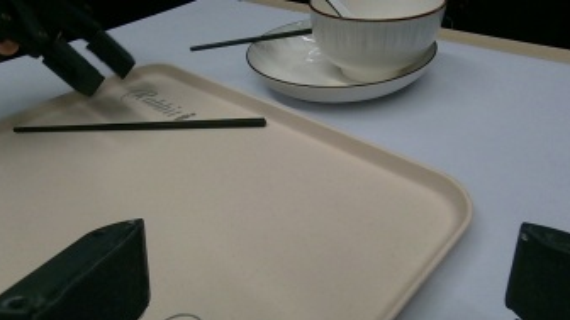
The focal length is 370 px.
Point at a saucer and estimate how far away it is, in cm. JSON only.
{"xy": [289, 63], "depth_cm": 37.8}
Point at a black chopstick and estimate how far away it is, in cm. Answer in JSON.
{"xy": [231, 43], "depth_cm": 43.3}
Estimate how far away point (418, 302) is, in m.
0.183
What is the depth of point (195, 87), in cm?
37.2
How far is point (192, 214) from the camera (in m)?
0.241
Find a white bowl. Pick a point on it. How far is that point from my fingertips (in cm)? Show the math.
Where the fingertips would meet: pixel (318, 224), depth: about 11.2 cm
White bowl: pixel (374, 41), depth: about 28.9 cm
Ahead = object depth - fingertip depth = 28.9 - 11.2 = 17.7 cm
Right of the fingertips: about 5.8 cm
Down from the fingertips: about -13.4 cm
Straight-line distance = sqrt(ahead^2 + right^2 + down^2) = sqrt(17.7^2 + 5.8^2 + (-13.4)^2) = 22.9 cm
